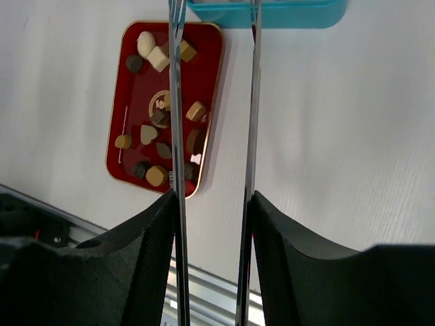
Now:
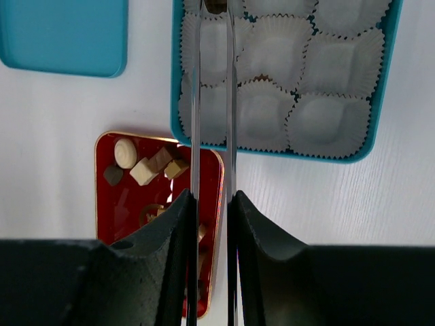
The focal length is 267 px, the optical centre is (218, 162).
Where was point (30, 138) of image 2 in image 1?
[74, 41]
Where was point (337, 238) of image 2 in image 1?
[325, 111]
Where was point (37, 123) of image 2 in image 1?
[82, 28]
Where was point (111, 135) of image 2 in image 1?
[137, 25]
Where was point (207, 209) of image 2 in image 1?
[208, 90]
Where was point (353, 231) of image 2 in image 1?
[341, 102]
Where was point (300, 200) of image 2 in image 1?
[291, 75]
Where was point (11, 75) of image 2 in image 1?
out of view
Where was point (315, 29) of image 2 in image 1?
out of view
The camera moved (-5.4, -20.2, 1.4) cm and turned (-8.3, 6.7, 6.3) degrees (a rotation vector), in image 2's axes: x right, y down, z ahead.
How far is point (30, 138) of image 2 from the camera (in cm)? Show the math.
Same point in image 1: (74, 41)
Lens distortion: small
Without the rotation = (74, 41) rotated by (8.3, -6.7, -6.3) degrees = (-1, 0)
Parallax in y = 0 - 138 = -138 px
Pixels from centre = 0 - 162 = -162 px
Depth = (focal length * move down - pixels from centre * move ahead) / parallax = (267 * (-20.2) - (-162) * 1.4) / (-138) = (-5393.4 - (-226.8)) / (-138) = -5166.6 / (-138) = 37.4 cm
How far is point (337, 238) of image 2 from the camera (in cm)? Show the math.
Same point in image 1: (325, 111)
Lens distortion: small
Without the rotation = (325, 111) rotated by (8.3, -6.7, -6.3) degrees = (286, 62)
Parallax in y = 62 - 238 = -176 px
Pixels from centre = 62 - 162 = -100 px
Depth = (focal length * move down - pixels from centre * move ahead) / parallax = (267 * (-20.2) - (-100) * 1.4) / (-176) = (-5393.4 - (-140)) / (-176) = -5253.4 / (-176) = 29.8 cm
